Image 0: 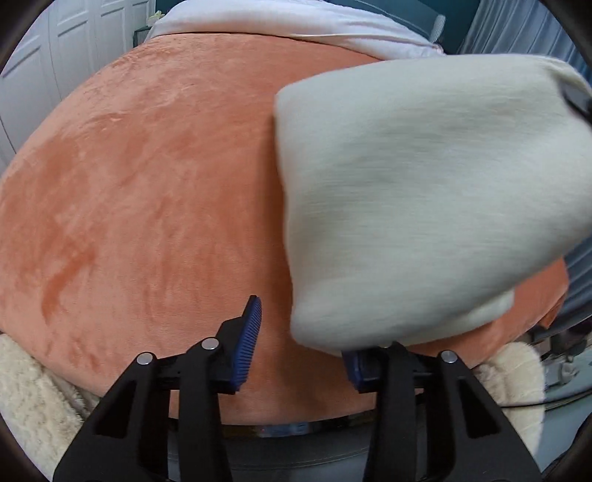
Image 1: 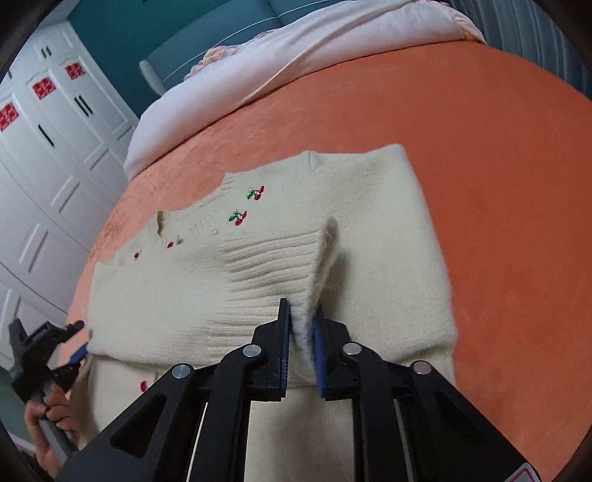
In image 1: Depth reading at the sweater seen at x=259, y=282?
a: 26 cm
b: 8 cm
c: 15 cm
c
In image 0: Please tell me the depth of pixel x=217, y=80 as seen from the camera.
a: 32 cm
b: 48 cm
a
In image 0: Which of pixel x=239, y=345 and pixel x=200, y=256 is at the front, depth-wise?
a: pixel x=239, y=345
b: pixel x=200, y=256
a
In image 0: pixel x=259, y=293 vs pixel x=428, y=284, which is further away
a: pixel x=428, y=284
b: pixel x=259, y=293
b
